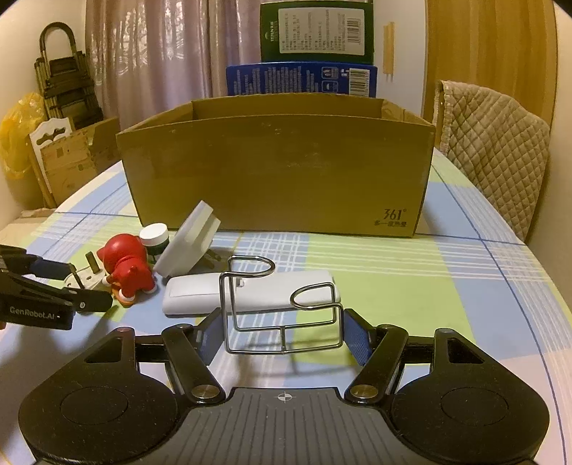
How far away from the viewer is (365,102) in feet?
1.278

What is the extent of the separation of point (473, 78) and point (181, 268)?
79.8 cm

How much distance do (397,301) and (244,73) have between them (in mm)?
462

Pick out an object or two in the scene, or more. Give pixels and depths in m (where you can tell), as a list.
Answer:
- trolley (65, 93)
- bent wire holder (282, 310)
- open cardboard box (278, 172): 0.256 m

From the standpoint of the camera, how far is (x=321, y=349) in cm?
17.4

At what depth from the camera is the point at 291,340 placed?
0.596ft

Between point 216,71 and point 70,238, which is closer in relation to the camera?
point 70,238

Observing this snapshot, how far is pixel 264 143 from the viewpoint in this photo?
240 mm

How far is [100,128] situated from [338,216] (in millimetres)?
1174

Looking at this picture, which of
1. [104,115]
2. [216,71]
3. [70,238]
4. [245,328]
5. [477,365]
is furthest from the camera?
[104,115]

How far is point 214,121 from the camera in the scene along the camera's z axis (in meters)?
0.232

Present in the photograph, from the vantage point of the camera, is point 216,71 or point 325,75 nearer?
point 325,75

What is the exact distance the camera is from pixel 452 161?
58.2cm

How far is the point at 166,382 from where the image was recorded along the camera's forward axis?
0.453ft

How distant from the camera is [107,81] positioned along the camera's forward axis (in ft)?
4.461

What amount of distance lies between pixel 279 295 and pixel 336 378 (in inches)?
3.11

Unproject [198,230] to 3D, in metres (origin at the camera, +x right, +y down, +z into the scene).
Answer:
(-0.071, -0.002, 0.213)

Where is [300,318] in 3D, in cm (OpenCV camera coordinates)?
(1.1, 6.5, 20.0)
